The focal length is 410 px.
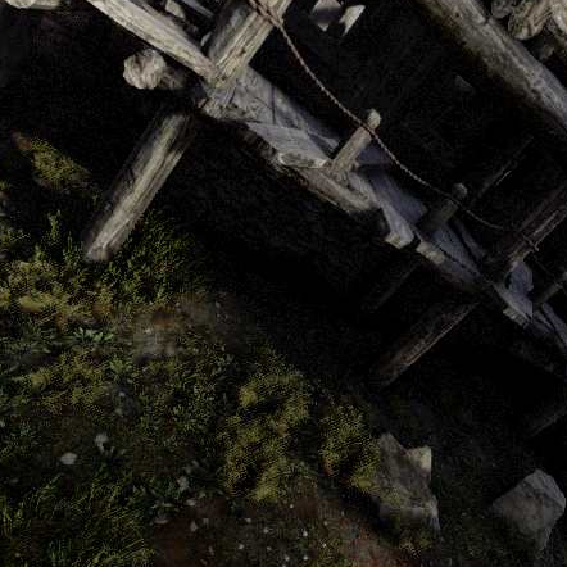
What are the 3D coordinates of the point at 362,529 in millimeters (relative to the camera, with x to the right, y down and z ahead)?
(895, 2732, 4595)

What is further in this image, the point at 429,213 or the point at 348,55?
the point at 348,55

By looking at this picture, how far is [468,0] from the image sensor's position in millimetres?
3881

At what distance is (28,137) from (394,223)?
17.9 feet

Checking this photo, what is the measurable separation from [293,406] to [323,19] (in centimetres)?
1834

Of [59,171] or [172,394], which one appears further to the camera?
[59,171]

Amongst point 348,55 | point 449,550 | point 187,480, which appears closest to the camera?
point 187,480

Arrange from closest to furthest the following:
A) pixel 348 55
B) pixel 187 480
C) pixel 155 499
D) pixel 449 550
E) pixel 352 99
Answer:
pixel 155 499, pixel 187 480, pixel 449 550, pixel 348 55, pixel 352 99

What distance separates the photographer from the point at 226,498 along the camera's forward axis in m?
4.16

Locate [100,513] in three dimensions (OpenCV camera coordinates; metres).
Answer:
(-1.37, 1.75, 3.31)

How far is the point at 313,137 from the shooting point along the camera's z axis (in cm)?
475

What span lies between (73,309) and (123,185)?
144 cm

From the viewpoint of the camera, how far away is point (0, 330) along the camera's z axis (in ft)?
13.9

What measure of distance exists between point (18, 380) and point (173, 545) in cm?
199

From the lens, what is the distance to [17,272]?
15.6 ft

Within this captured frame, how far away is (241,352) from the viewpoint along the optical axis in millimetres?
5927

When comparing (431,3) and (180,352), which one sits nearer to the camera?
(431,3)

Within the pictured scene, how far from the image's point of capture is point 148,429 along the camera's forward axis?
434 cm

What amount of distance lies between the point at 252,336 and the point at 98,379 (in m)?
2.47

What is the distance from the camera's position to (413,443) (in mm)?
6268

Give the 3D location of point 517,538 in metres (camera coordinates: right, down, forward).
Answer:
(3.48, 3.76, 5.90)

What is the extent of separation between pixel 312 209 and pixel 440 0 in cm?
387

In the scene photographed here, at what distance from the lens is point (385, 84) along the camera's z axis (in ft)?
20.6
